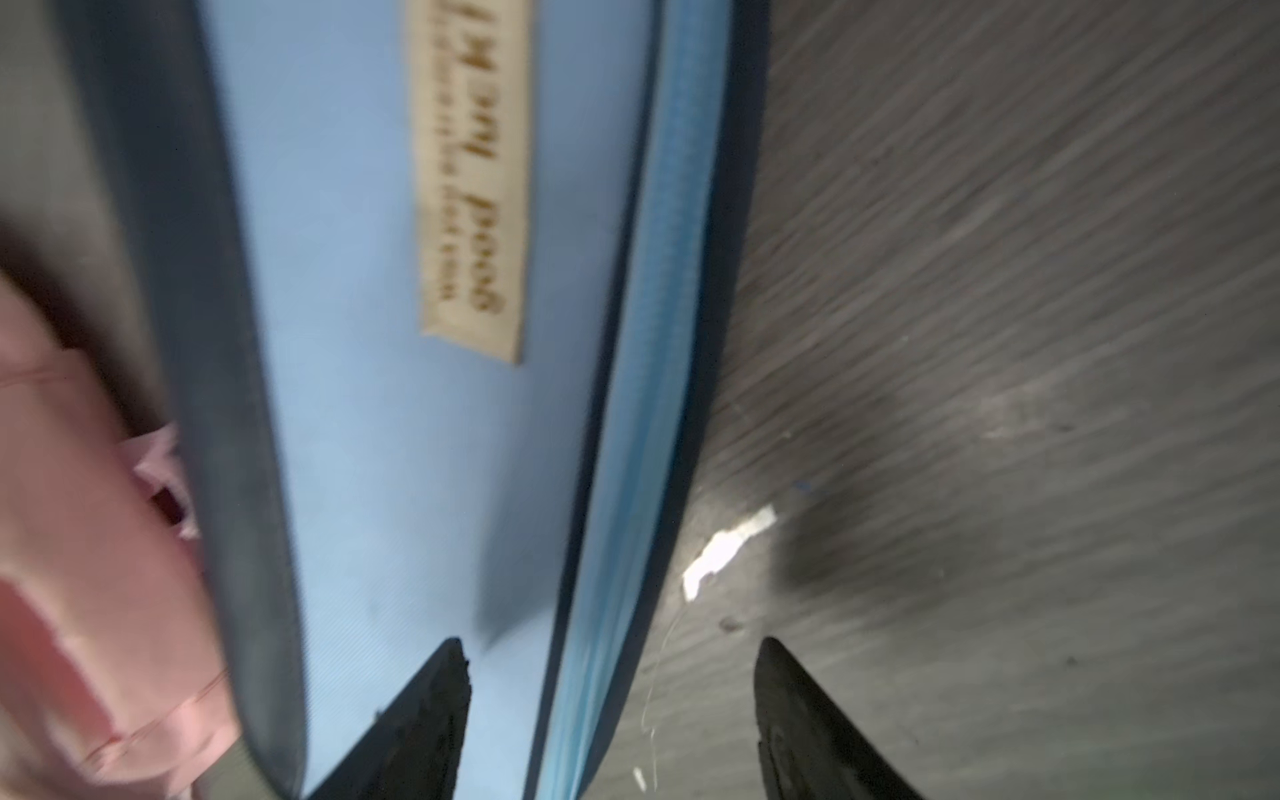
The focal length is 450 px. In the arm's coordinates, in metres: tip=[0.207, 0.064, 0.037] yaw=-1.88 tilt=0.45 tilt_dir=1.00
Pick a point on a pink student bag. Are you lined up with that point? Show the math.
Pink student bag: pixel (117, 718)
Spot straight below the gripper: (645, 588)
Offset right in the picture: about -0.206 m
Offset up in the picture: about -0.096 m
Picture right, in the arm's axes = (cos(yaw), sin(yaw)) = (cos(-1.88), sin(-1.88)) = (-0.304, -0.953)
Picture up, in the arm's axes = (-sin(yaw), cos(yaw)) = (0.953, -0.304)
Move = offset right * picture right + offset up * picture up = -0.206 * (-0.304, -0.953) + (-0.096) * (0.953, -0.304) = (-0.029, 0.226) m
New position = tip + move = (0.207, 0.064) + (-0.029, 0.226) = (0.178, 0.290) m
Length of the move = sqrt((-0.029)^2 + 0.226^2) = 0.228 m
Lined up (within 0.02 m)? 0.228 >= 0.02, so no
